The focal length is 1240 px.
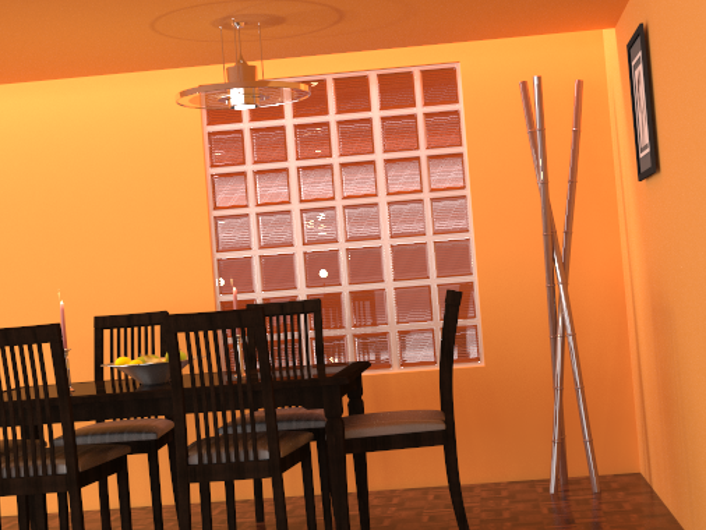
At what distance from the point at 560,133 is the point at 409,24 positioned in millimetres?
1041

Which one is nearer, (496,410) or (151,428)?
(151,428)

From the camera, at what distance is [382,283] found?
5060mm

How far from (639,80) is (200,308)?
213 cm

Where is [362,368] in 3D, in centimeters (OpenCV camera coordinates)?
(3, 34, 403)

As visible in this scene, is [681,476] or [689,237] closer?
[689,237]

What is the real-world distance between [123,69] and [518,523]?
7.20 ft

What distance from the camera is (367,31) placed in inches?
168

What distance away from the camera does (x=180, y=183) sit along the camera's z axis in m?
5.15

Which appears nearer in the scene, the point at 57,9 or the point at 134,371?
the point at 57,9

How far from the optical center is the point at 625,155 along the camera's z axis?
4535mm

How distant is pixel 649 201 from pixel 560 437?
3.63 ft

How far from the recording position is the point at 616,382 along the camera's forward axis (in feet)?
16.2

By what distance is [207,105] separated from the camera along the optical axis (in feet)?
13.4

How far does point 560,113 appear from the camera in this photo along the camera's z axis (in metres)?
4.98

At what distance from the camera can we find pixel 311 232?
5100 mm

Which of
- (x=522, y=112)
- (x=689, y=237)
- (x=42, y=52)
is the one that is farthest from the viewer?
(x=522, y=112)

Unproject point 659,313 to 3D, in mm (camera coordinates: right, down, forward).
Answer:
(995, 156, 3984)

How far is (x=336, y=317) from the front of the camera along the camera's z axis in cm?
509

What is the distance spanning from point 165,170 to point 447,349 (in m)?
1.83

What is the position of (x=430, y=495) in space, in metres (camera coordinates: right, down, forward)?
(0.30, 0.90, 4.82)

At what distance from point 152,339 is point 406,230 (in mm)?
1129

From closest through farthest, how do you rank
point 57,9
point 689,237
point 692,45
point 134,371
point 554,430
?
point 692,45, point 689,237, point 57,9, point 134,371, point 554,430
